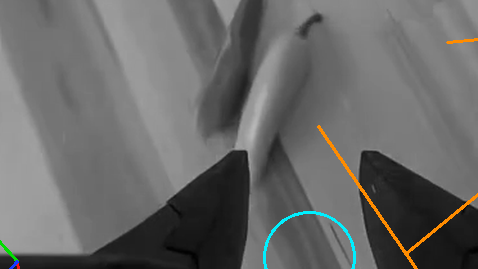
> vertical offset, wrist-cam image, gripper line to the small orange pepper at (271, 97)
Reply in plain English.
You need 0.7 centimeters up.
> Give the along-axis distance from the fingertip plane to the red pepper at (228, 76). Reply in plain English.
Still 4.9 centimeters.
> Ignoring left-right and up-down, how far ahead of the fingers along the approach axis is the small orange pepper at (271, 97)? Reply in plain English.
Estimated 3.9 centimeters.
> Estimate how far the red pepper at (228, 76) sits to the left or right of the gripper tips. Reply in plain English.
Looks like 2.6 centimeters left.
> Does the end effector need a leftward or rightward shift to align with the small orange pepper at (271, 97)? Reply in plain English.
Left.
